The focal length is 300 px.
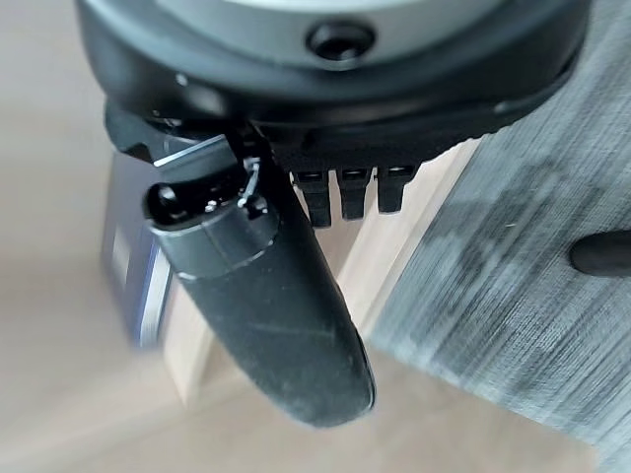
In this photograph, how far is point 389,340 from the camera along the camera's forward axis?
0.726 metres

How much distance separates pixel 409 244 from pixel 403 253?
20 millimetres

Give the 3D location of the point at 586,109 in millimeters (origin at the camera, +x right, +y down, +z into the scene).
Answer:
(439, -221, 477)

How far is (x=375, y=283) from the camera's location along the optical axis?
56.4cm

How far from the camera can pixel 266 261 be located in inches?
2.41

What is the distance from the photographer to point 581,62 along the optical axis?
0.479 meters

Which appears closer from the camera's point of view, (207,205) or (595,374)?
(207,205)

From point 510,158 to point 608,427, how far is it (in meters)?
0.475

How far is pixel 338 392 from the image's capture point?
8.0cm

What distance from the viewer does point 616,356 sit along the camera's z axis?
0.463 meters

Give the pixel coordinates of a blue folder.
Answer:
(132,266)

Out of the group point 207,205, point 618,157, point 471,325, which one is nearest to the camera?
point 207,205

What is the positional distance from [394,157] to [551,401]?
66.1 cm

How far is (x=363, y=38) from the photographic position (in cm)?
4.3

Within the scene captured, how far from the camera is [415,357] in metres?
0.681

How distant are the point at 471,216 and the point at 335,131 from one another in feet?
2.027

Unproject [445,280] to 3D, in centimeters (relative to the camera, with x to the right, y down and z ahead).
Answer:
(27.8, 7.2, 63.4)

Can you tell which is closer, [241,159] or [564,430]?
[241,159]
